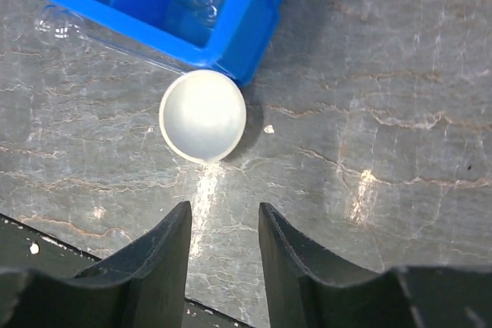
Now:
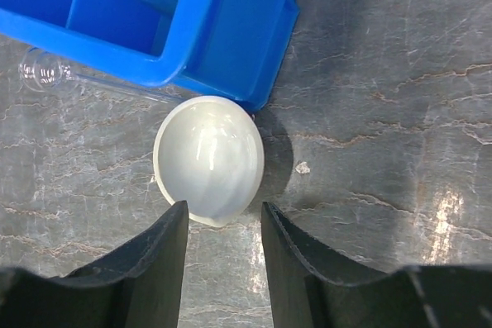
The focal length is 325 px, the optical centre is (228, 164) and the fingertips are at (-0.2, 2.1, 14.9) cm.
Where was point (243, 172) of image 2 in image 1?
[229, 129]
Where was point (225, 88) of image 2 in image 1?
[230, 71]
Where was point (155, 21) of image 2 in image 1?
[167, 4]
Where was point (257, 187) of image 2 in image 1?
[237, 141]
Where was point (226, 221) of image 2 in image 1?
[211, 163]
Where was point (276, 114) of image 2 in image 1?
[254, 89]
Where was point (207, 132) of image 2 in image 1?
[204, 98]
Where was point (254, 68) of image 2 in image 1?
[247, 56]
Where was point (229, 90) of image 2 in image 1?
[232, 72]
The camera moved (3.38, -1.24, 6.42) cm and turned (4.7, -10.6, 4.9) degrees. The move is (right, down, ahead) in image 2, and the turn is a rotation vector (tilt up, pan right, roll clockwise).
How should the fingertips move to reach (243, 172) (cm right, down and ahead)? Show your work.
Same point in image 1: (229, 129)
Lens distortion: small
Corrected for the turn = (229, 129) rotated by (-4.7, 10.6, -4.9) degrees = (288, 153)
Shift in x = 288 − 243 = 45 px
Pixels from centre = 288 − 228 = 60 px
Depth = (focal length × move right − pixels from centre × move ahead) / shift = (325 × 3.38 − 60 × 6.42) / 45 = (1098.5 − 385.2) / 45 = 713.3 / 45 = 15.9 cm
Right of the camera = (x − centre x) × depth / focal length = (243 − 228) × 15.9 / 325 = 0.7 cm
Down from the camera = (y − centre y) × depth / focal length = (172 − 164) × 15.9 / 325 = 0.4 cm
Offset = (right, down, depth) − fingertips = (0.7, 0.4, 15.9) − (-0.2, 2.1, 14.9) = (0.9, -1.7, 1.0) cm
Between the fingers? no
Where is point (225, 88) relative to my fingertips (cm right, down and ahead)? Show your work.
Same point in image 1: (230, 71)
Lens distortion: small
Corrected for the turn = (230, 71) rotated by (-4.7, 10.6, -4.9) degrees = (283, 96)
Shift in x = 283 − 225 = 58 px
Pixels from centre = 283 − 228 = 55 px
Depth = (focal length × move right − pixels from centre × move ahead) / shift = (325 × 3.38 − 55 × 6.42) / 58 = (1098.5 − 353.1) / 58 = 745.4 / 58 = 12.9 cm
Right of the camera = (x − centre x) × depth / focal length = (225 − 228) × 12.9 / 325 = -0.1 cm
Down from the camera = (y − centre y) × depth / focal length = (88 − 164) × 12.9 / 325 = -3.0 cm
Offset = (right, down, depth) − fingertips = (-0.1, -3.0, 12.9) − (-0.2, 2.1, 14.9) = (0.1, -5.1, -2.0) cm
Between the fingers? no
